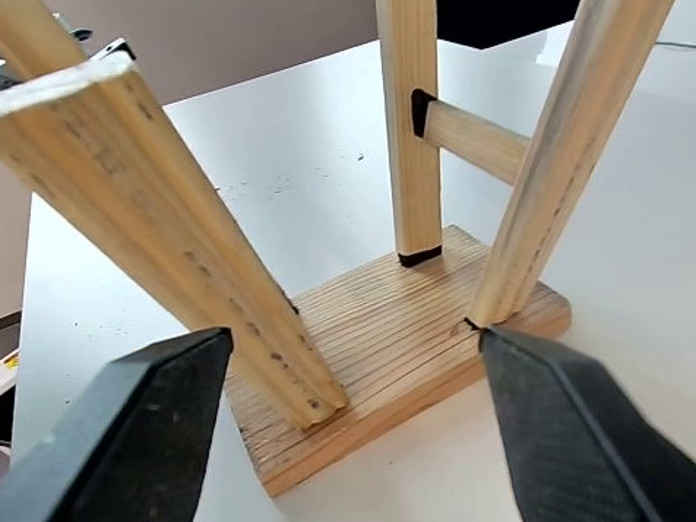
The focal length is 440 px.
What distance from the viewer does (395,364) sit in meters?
0.271

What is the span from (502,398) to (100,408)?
7.3cm

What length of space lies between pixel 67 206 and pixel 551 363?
0.129 meters

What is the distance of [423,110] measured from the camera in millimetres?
267

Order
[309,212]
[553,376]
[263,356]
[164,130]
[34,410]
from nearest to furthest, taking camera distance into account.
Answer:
[553,376] → [164,130] → [263,356] → [34,410] → [309,212]

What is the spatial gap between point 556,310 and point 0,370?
1.101 meters

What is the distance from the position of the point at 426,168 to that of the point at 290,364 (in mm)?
161

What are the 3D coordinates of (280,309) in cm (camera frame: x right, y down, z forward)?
(-3.0, 2.2, 19.7)

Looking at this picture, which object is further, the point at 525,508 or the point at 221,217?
the point at 221,217

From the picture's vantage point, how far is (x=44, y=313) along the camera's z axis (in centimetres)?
43.6

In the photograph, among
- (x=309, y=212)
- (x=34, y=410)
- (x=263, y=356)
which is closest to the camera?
(x=263, y=356)

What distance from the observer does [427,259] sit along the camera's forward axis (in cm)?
35.0

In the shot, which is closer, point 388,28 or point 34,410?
point 388,28

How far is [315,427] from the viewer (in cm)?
24.7

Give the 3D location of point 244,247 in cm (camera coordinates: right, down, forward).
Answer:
(-3.9, -0.5, 17.5)

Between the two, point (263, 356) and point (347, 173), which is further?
point (347, 173)

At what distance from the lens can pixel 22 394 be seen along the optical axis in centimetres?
36.0

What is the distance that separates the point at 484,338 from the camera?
0.324ft

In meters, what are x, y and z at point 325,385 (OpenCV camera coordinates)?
(-0.012, 0.067, 0.233)

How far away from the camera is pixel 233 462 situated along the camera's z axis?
26.5 cm

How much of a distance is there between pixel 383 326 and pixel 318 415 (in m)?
0.085

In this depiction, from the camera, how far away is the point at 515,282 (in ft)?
0.773
